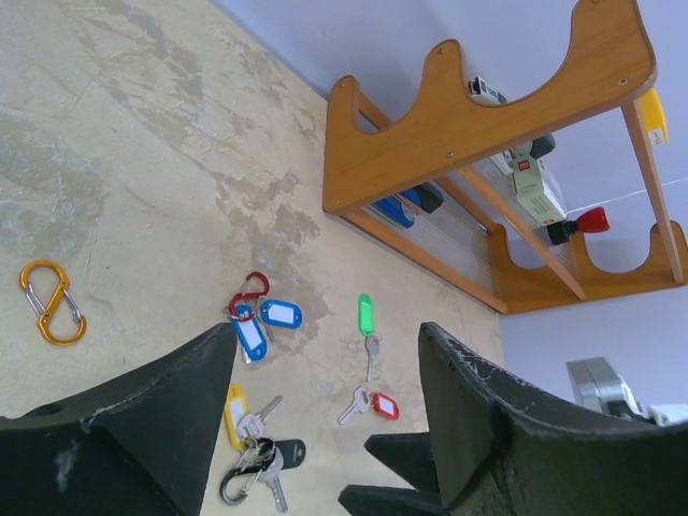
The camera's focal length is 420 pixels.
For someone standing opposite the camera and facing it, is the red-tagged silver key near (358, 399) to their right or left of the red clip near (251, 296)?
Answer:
left
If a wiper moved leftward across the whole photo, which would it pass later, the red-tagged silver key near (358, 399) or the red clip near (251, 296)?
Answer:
the red clip
